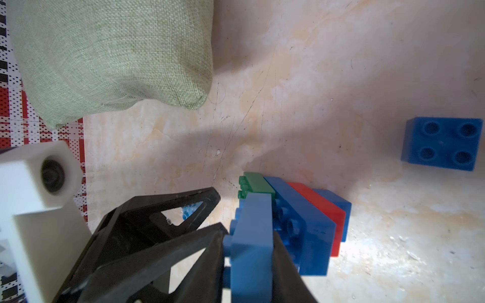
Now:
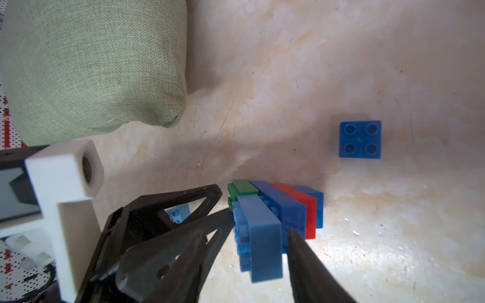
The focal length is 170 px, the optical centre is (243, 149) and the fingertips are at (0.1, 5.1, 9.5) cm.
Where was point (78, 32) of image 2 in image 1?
out of view
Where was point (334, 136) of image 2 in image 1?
[398, 135]
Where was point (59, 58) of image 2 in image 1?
[64, 17]
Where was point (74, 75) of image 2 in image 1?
[81, 39]
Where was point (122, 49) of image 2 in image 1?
[137, 5]
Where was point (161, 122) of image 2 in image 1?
[183, 102]
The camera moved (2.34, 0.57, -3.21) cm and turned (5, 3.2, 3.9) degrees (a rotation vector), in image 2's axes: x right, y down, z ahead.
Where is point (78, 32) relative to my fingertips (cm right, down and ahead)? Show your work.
Same point in image 1: out of view, so can't triangulate
Depth by eye ≈ 17.3 cm
Right of the camera ≈ -16.9 cm
Down from the camera ≈ -11.1 cm
From the fingertips = (right, down, depth) - fingertips = (-16.9, -11.1, 17.3) - (0.1, 5.1, 9.5) = (-17.0, -16.2, 7.8) cm
Between the fingers? no
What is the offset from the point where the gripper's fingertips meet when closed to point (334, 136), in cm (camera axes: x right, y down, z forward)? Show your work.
Same point in image 1: (398, 135)
Lens distortion: small
Corrected for the turn = (398, 135) rotated by (-5, -3.2, -3.9) degrees = (380, 141)
Parallax in x = 380 - 334 = 46 px
Pixels from centre = 380 - 243 = 137 px
Depth = (focal length × move right - pixels from centre × move ahead) / parallax = (170 × 2.34 - 137 × (-3.21)) / 46 = (397.8 - (-439.77)) / 46 = 837.57 / 46 = 18.2 cm
Right of the camera = (x - centre x) × depth / focal length = (334 - 243) × 18.2 / 170 = 9.7 cm
Down from the camera = (y - centre y) × depth / focal length = (136 - 149) × 18.2 / 170 = -1.4 cm
From the fingertips = (right, down, depth) - fingertips = (9.7, -1.4, 18.2) - (0.1, 5.1, 9.5) = (9.6, -6.5, 8.7) cm
Between the fingers? no
